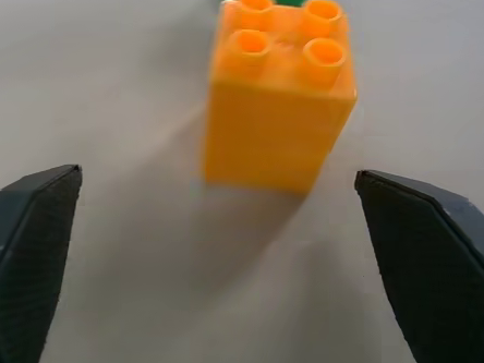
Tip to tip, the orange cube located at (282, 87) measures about 1.8 in.
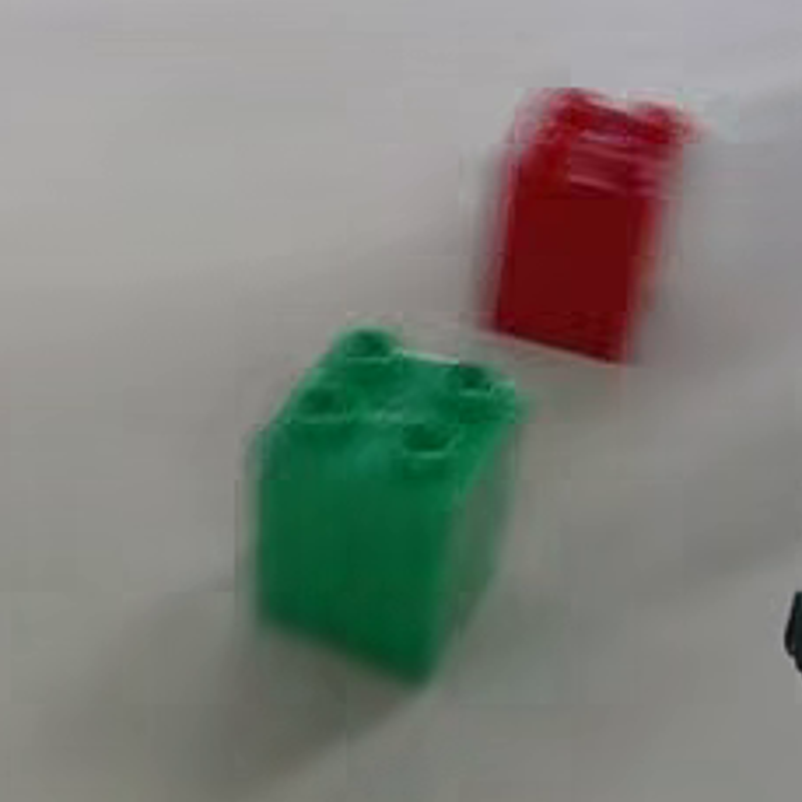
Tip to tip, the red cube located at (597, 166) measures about 1.9 in.
